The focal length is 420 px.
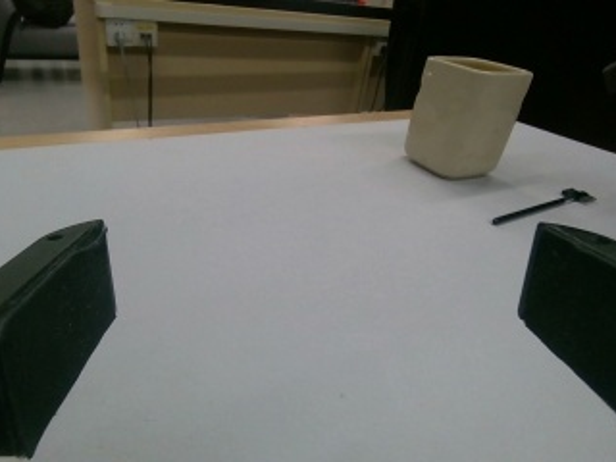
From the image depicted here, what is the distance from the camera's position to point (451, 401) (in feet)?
0.666

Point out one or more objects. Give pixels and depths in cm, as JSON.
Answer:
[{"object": "brush", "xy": [541, 205], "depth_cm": 41.5}]

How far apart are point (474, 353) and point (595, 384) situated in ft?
0.525

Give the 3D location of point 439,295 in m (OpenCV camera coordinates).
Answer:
(0.083, 0.041, 0.273)

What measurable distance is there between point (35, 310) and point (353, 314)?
19.8 cm

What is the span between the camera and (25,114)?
240.4 centimetres

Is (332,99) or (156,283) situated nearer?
(156,283)

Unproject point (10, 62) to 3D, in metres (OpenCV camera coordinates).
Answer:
(-2.579, -1.463, 3.394)

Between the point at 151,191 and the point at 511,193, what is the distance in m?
0.350

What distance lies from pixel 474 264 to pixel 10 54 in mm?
3828

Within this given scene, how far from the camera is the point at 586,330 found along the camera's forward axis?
83mm

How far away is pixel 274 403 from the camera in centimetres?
18.6

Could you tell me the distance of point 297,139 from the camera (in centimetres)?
49.1

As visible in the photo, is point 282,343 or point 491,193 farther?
point 491,193

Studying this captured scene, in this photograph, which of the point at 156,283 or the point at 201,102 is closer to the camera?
the point at 156,283

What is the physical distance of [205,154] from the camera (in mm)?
414

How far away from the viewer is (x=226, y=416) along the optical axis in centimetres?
17.6

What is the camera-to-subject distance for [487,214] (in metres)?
0.387
